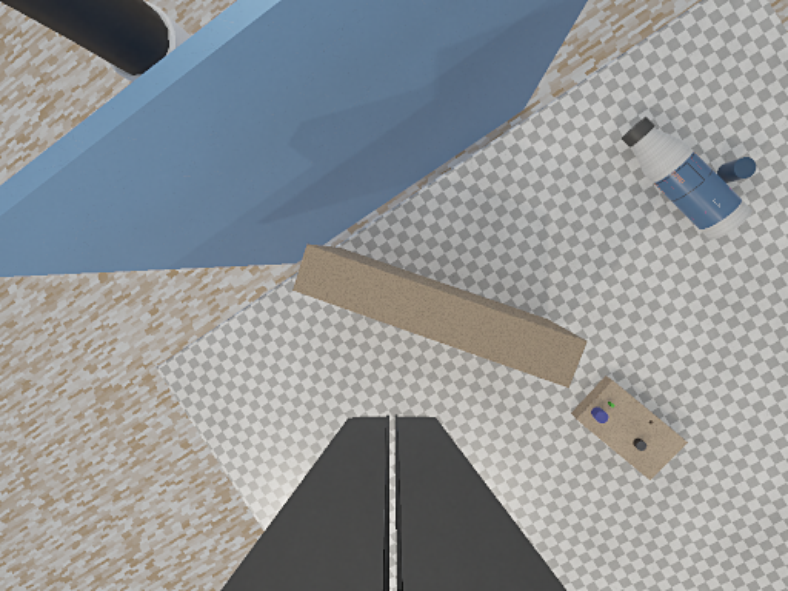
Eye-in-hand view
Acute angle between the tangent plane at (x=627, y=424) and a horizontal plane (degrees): 0°
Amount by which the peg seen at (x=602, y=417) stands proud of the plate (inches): 0.6 inches
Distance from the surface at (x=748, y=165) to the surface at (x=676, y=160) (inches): 3.2 inches
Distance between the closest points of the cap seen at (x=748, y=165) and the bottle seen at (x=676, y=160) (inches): 0.5 inches
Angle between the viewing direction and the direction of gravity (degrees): 7°
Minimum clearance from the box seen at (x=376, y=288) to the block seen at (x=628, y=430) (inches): 3.0 inches
